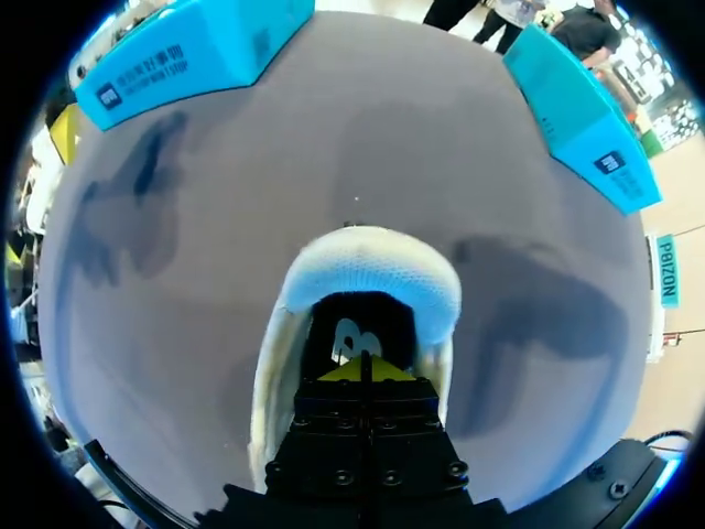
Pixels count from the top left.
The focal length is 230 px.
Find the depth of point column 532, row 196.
20.8 cm
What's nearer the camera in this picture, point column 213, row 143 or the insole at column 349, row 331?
The insole at column 349, row 331
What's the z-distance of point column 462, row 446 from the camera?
15.6 cm
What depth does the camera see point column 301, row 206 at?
16.7 cm
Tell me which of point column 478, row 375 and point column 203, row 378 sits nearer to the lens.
Point column 203, row 378
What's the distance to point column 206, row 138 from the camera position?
16.2 cm
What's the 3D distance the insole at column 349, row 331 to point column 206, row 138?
22.9 cm
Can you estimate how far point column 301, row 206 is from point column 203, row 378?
15.9 cm
